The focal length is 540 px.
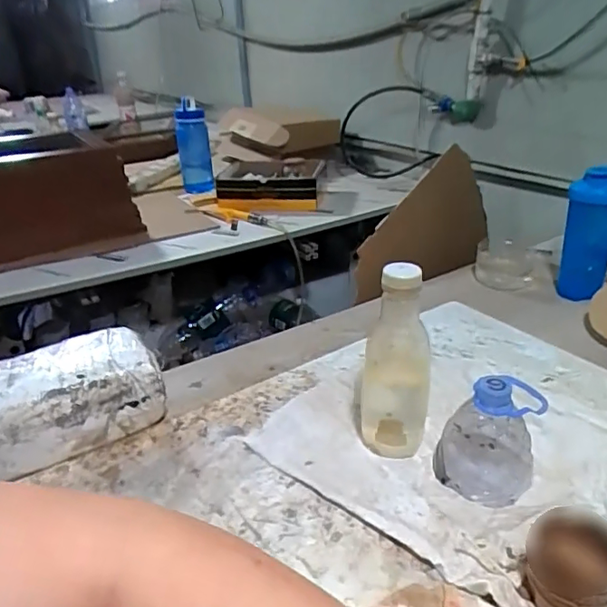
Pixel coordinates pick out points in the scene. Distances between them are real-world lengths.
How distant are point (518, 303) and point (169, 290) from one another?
1.179 meters

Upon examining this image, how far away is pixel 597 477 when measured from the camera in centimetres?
55.6

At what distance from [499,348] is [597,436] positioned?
22.9cm

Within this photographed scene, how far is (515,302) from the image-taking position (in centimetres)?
98.0

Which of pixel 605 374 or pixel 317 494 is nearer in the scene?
pixel 317 494

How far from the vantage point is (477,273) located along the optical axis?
1053 millimetres

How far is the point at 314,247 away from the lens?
5.334 ft

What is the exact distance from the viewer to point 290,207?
164.2 cm

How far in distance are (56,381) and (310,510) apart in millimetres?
328

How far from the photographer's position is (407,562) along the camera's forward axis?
506 millimetres

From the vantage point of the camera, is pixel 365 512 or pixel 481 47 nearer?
pixel 365 512

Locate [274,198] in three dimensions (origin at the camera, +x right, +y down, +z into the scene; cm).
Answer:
(-8.8, -32.4, 166.2)

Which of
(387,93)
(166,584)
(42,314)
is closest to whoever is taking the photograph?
(166,584)

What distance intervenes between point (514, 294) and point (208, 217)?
3.385ft

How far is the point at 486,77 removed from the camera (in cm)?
126.4

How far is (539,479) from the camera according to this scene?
0.582m

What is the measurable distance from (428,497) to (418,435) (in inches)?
3.16

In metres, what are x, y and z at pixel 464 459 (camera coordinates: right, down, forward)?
(0.183, 0.178, 0.612)

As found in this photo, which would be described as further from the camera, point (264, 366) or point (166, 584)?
point (264, 366)

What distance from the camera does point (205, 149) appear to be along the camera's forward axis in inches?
96.01

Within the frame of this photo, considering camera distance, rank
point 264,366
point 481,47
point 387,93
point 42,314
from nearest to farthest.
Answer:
point 264,366 → point 481,47 → point 387,93 → point 42,314

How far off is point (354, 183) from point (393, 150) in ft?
0.728

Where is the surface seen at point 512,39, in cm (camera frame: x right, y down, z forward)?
(47.9, -60.6, 123.2)
